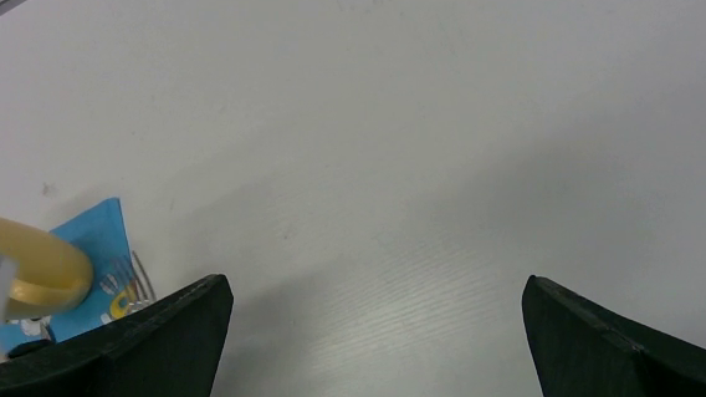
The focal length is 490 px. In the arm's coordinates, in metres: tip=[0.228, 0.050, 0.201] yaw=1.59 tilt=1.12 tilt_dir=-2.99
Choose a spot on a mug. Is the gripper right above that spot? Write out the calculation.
Mug: pixel (52, 279)
Where the gripper would land: (457, 318)
Offset right in the image ≈ -0.305 m
Offset up in the image ≈ 0.031 m
Image right, in the arm's axes = (cos(yaw), sin(yaw)) = (cos(1.59), sin(1.59)) = (-0.019, 1.000)
Image up, in the arm's axes = (-sin(yaw), cos(yaw)) = (-1.000, -0.019)
Move = offset right × image right + offset up × image up = -0.305 × (-0.019, 1.000) + 0.031 × (-1.000, -0.019) = (-0.025, -0.306) m
New position = tip + move = (0.228, 0.050) + (-0.025, -0.306) = (0.203, -0.256) m
Distance to move = √((-0.025)² + (-0.306)²) = 0.307 m
Lined up (within 0.02 m)? 0.307 ≥ 0.02, so no
